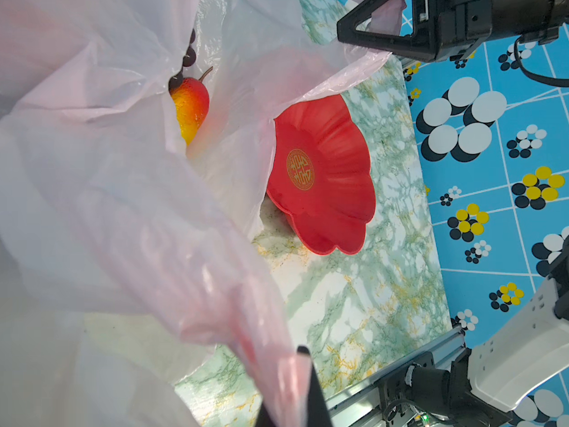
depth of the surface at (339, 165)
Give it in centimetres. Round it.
50 centimetres.
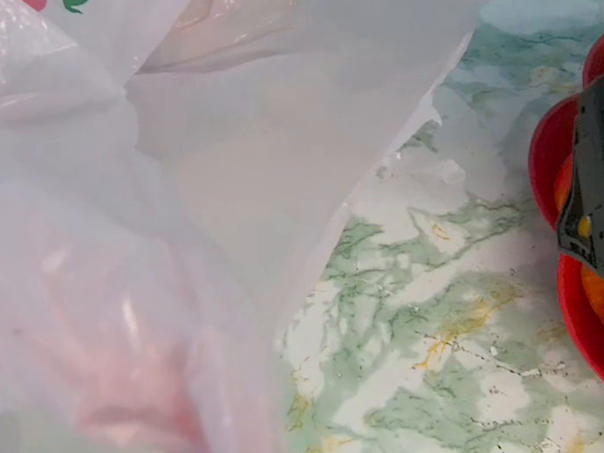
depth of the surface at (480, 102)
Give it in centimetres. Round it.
39 centimetres.
